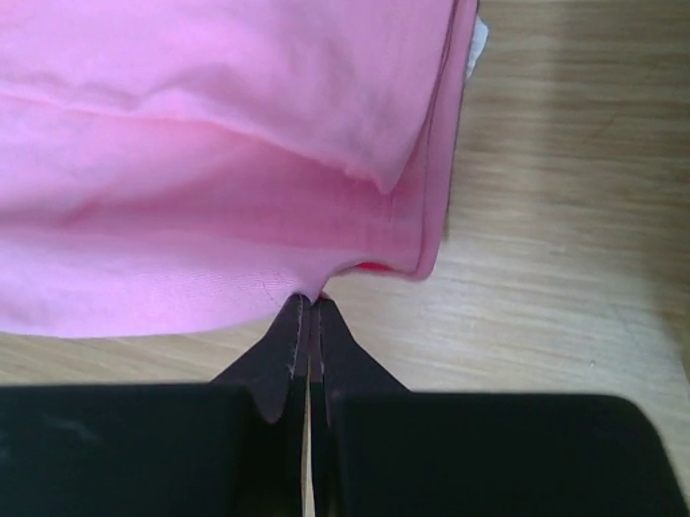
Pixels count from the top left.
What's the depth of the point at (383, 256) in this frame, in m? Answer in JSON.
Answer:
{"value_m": 0.233}
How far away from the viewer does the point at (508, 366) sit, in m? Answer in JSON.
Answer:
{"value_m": 0.243}
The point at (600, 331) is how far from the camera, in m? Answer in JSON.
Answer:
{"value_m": 0.225}
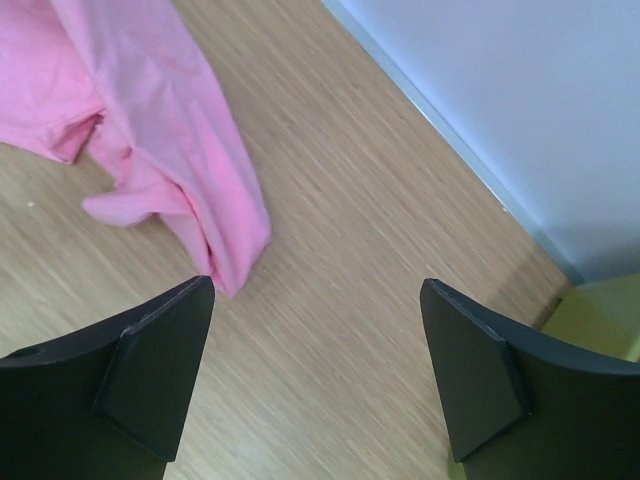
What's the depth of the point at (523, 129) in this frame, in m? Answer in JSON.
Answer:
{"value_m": 0.490}
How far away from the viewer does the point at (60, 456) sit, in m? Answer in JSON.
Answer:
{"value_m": 0.069}
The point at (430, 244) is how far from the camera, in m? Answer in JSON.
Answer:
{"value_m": 0.495}
